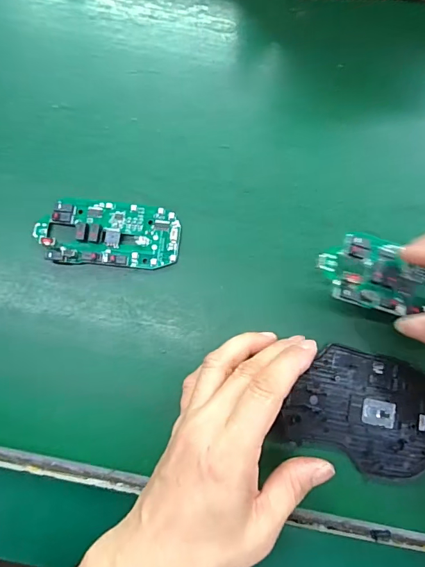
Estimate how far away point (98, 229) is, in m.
0.279
